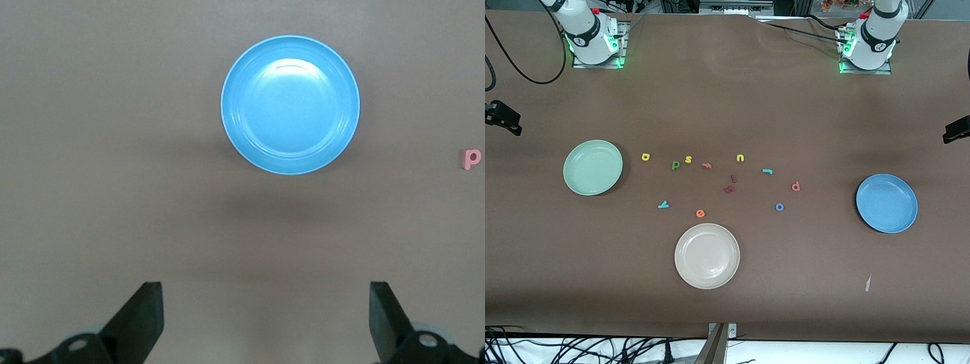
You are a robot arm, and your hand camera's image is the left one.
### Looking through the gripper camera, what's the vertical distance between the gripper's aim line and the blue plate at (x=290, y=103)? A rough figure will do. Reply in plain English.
Jog 4 in up.

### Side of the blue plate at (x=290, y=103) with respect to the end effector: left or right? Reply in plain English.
Looks like right.

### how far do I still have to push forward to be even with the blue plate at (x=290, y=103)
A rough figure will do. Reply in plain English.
14 in from the fingertips.

